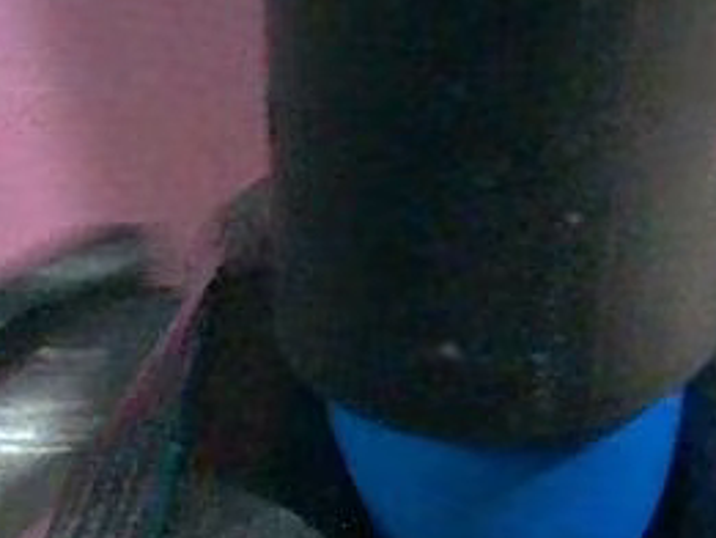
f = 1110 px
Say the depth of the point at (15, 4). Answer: 410 millimetres
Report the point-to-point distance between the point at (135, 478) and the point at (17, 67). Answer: 385 millimetres
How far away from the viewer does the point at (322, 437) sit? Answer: 64 millimetres
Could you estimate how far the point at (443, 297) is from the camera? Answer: 56 millimetres
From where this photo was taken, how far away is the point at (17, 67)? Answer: 419 millimetres
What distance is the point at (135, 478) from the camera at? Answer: 62 millimetres
